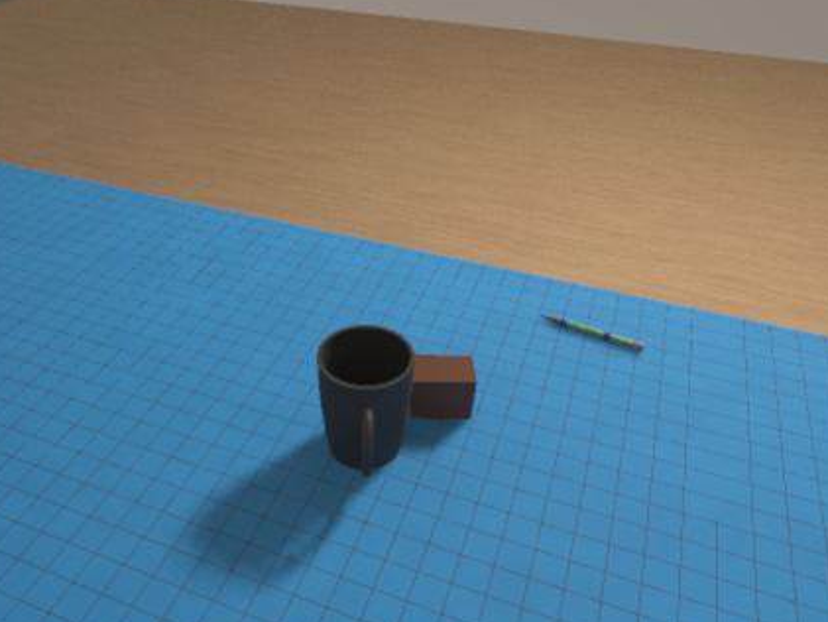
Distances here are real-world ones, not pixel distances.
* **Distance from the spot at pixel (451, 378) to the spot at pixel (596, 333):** 22.9 centimeters
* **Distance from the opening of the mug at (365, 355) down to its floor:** 10.6 centimeters
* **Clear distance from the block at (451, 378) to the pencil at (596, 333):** 16.4 centimeters
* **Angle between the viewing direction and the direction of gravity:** 53°
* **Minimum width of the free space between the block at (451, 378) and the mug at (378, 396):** 1.6 centimeters
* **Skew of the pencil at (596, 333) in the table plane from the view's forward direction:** 66°
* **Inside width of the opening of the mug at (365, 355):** 7.9 centimeters
